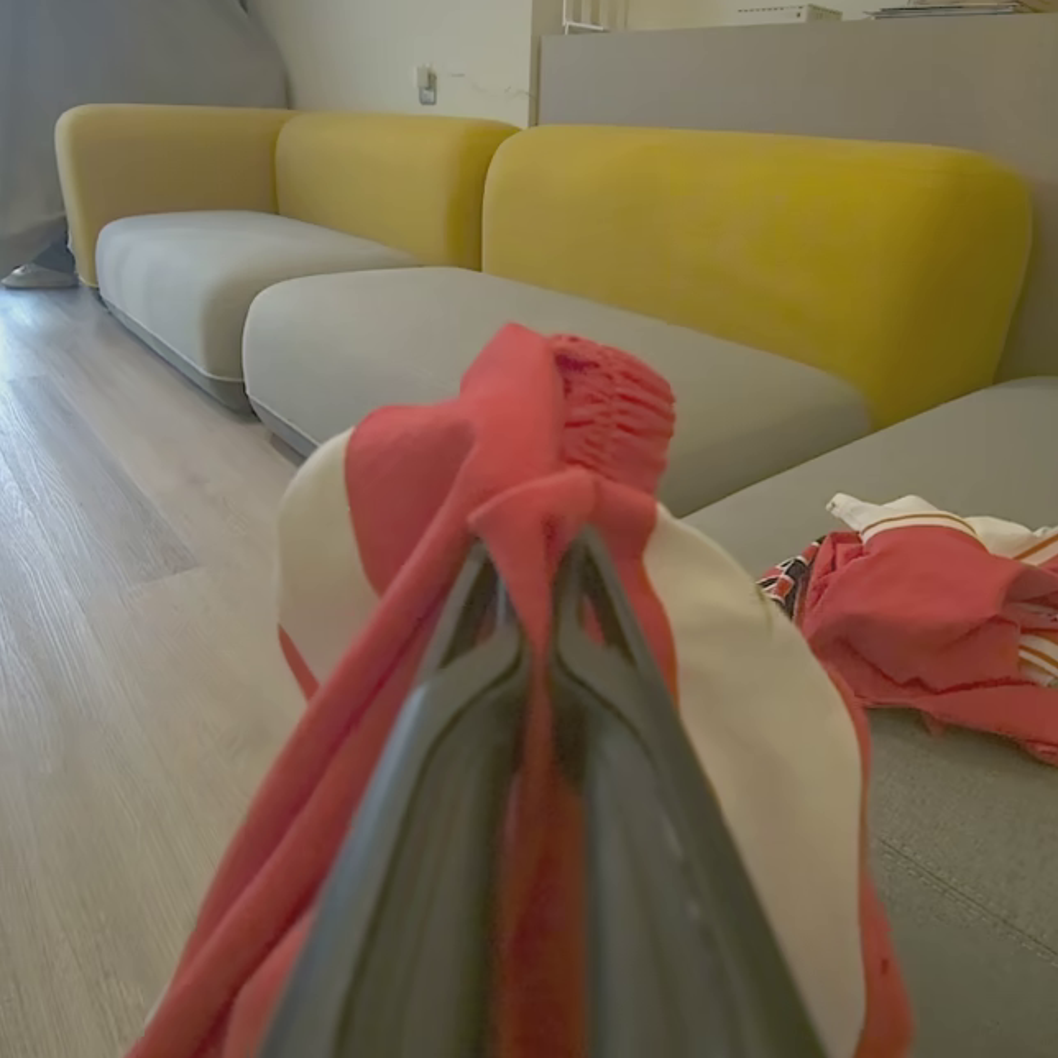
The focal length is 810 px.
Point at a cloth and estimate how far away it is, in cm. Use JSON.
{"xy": [940, 600], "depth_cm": 43.8}
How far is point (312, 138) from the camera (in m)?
2.473
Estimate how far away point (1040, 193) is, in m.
1.287
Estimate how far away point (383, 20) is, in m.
2.616
